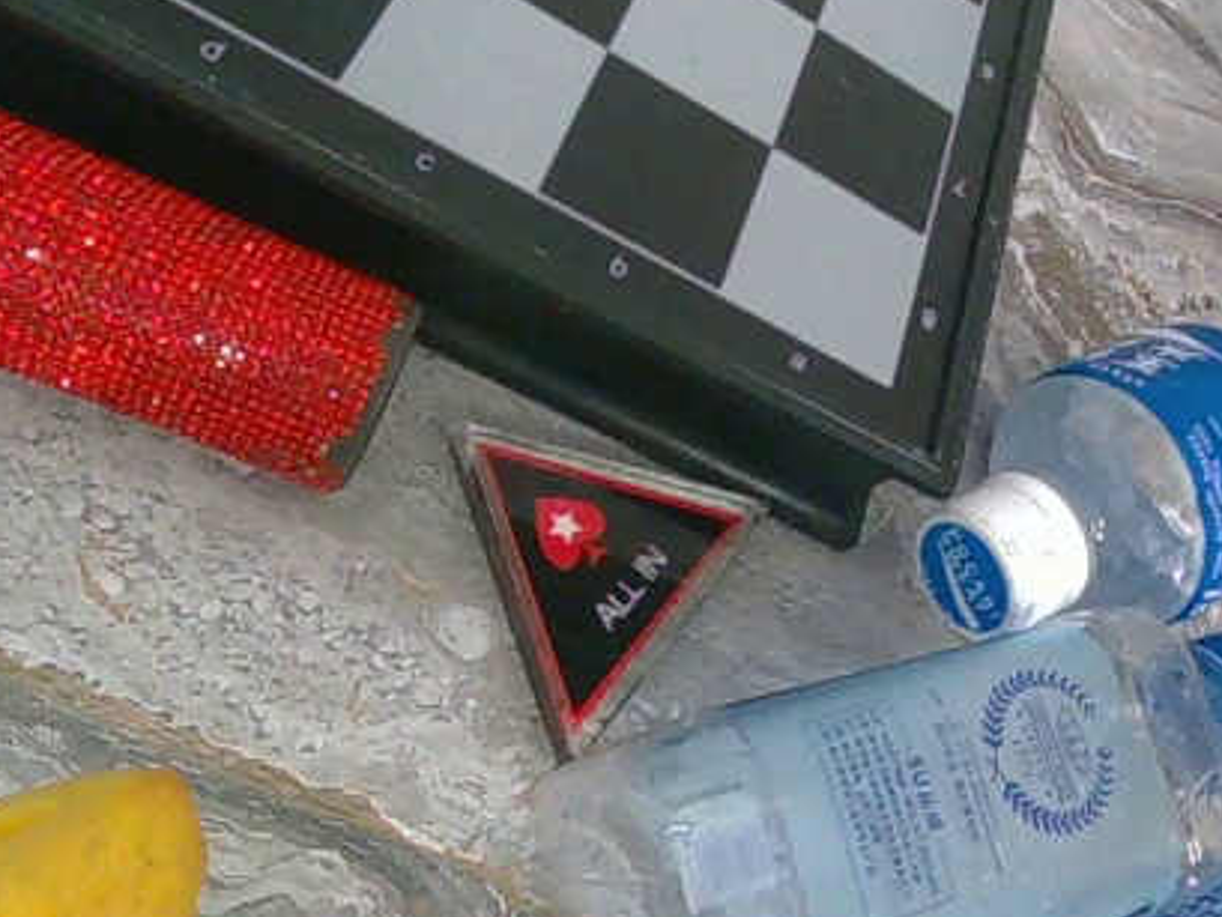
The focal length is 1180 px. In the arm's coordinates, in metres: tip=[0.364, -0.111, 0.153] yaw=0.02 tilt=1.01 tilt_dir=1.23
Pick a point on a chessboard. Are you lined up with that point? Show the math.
Chessboard: pixel (485, 4)
Spot straight below the gripper: (398, 914)
Offset right in the picture ≈ -0.016 m, ignoring height (the point only appears right of the landing spot because of the viewpoint)
Offset up in the picture ≈ 0.160 m
Picture right, in the arm's axes = (cos(yaw), sin(yaw)) = (cos(0.02), sin(0.02)) = (1.000, 0.020)
Picture up, in the arm's axes = (-sin(yaw), cos(yaw)) = (-0.020, 1.000)
Move = offset right × picture right + offset up × picture up = -0.016 × (1.000, 0.020) + 0.160 × (-0.020, 1.000) = (-0.019, 0.160) m
New position = tip + move = (0.364, -0.111) + (-0.019, 0.160) = (0.345, 0.049) m
Length of the move = √((-0.019)² + 0.160²) = 0.161 m
Lined up (within 0.02 m)? 0.161 ≥ 0.02, so no
